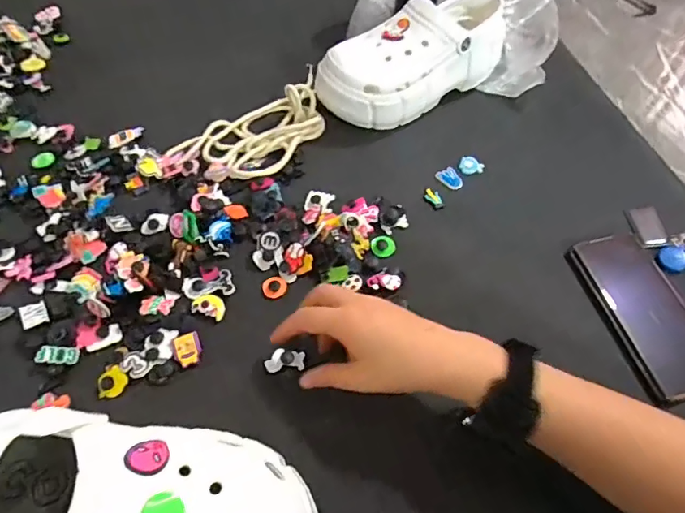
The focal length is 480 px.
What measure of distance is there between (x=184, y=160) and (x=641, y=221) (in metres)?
0.508

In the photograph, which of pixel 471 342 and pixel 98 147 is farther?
pixel 98 147

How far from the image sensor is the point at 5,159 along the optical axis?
1.807ft

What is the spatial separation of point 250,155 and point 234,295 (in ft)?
0.590

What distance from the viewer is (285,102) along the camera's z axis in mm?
588

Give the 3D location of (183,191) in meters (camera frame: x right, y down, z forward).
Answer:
(-0.167, -0.069, 0.506)

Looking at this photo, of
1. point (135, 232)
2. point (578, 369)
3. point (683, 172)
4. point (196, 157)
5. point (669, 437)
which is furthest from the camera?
point (683, 172)

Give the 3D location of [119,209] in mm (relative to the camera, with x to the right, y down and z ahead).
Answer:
(-242, -52, 524)

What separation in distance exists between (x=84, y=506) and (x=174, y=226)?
0.283 metres

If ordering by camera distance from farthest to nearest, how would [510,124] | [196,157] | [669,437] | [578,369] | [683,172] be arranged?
[683,172] → [510,124] → [196,157] → [578,369] → [669,437]

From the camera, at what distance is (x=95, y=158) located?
1.789 feet

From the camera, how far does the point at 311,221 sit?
1.610 ft

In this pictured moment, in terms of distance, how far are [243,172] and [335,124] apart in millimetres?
133

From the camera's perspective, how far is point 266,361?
41.9 cm

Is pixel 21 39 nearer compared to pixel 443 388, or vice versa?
pixel 443 388

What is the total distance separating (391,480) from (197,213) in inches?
12.03

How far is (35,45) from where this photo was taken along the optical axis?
660mm

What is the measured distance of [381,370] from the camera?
1.139ft

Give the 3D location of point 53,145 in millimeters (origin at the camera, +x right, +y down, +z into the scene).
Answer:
(-338, -130, 564)

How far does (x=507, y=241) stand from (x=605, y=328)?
0.442 feet

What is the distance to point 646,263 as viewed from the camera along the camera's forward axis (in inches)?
18.04

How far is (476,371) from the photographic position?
0.326 metres
